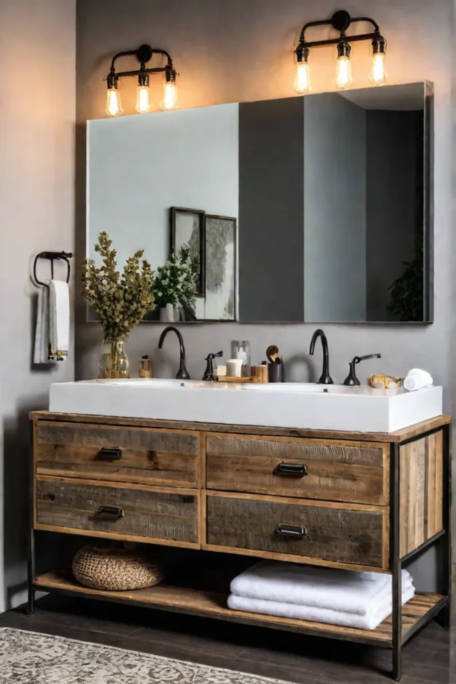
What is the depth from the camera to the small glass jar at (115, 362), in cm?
328.7
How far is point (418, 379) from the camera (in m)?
2.783
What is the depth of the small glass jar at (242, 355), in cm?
321.3
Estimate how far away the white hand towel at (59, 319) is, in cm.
327.7
